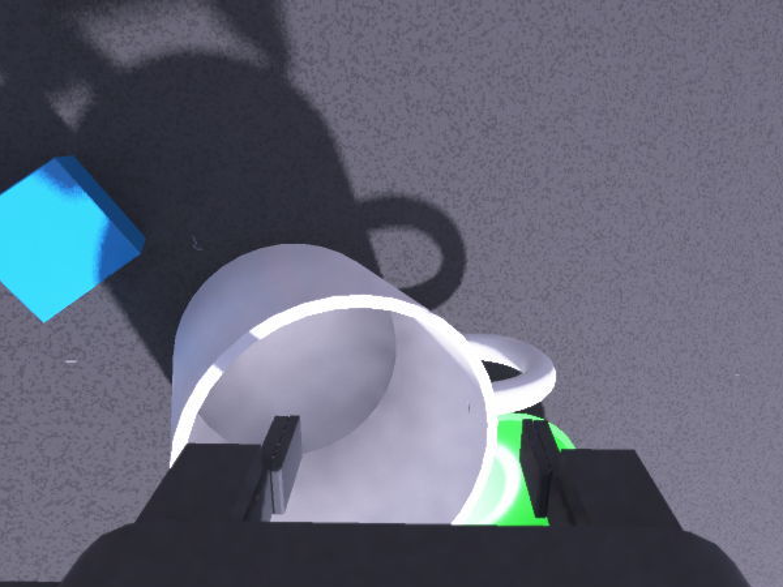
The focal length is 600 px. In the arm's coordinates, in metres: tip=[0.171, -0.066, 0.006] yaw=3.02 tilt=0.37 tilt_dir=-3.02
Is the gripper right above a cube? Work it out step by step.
Cube: at (60, 236)
Where the gripper would land: (315, 315)
Error right in the picture ≈ -0.074 m
Error up in the picture ≈ 0.036 m
Picture right, in the arm's axes = (cos(yaw), sin(yaw)) = (cos(3.02), sin(3.02)) = (-0.993, 0.121)
Picture up, in the arm's axes = (-sin(yaw), cos(yaw)) = (-0.121, -0.993)
Move = error right × picture right + error up × picture up = -0.074 × (-0.993, 0.121) + 0.036 × (-0.121, -0.993) = (0.069, -0.045) m
Target = tip + move = (0.171, -0.066) + (0.069, -0.045) = (0.240, -0.111) m
Distance to move = √(0.069² + (-0.045)²) = 0.082 m
Lined up (within 0.02 m)? 0.082 ≥ 0.02, so no
